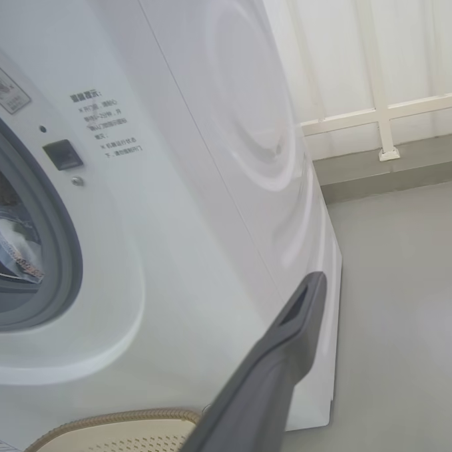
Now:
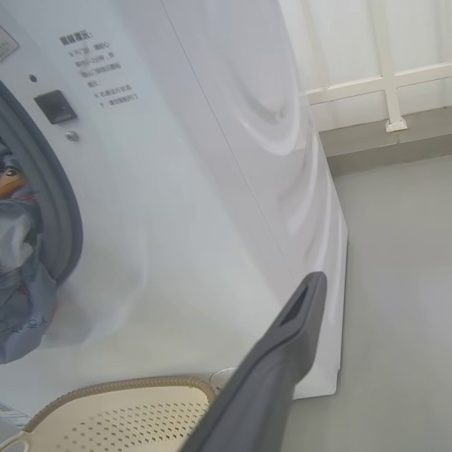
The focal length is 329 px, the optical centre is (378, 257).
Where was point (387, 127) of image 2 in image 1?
[380, 156]
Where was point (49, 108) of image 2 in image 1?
[57, 156]
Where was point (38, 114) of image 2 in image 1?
[45, 160]
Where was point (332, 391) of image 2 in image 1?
[325, 422]
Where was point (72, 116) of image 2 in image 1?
[79, 163]
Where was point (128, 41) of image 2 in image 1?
[134, 99]
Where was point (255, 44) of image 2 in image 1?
[253, 88]
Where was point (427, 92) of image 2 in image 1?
[418, 123]
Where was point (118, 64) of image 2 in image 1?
[124, 119]
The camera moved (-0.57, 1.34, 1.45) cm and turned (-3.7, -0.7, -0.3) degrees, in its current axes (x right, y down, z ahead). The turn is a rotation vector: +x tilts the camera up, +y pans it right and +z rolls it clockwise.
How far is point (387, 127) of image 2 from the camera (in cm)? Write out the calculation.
Match in image 1: (380, 156)
Lens distortion: small
Without the rotation = (380, 156) rotated by (3.7, 0.7, 0.3) degrees = (385, 132)
Parallax in y = 132 − 127 = 5 px, too small to triangulate
Depth by eye ≈ 110.5 cm
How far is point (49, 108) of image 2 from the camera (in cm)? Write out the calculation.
Match in image 1: (57, 156)
Lens distortion: too large to triangulate
Depth by eye ≈ 24.4 cm
